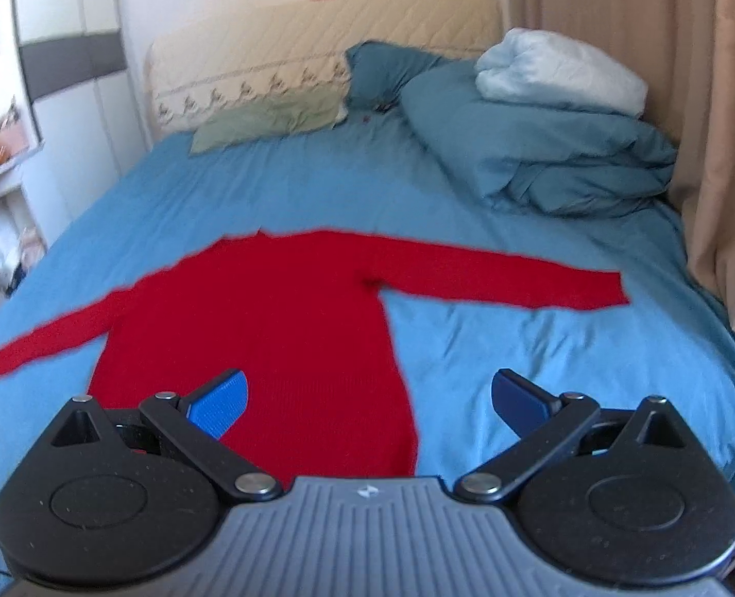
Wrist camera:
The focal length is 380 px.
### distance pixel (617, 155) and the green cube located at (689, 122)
I can't spot any green cube.

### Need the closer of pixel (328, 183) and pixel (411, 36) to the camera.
Pixel (328, 183).

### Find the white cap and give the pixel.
I don't see any white cap in this image.

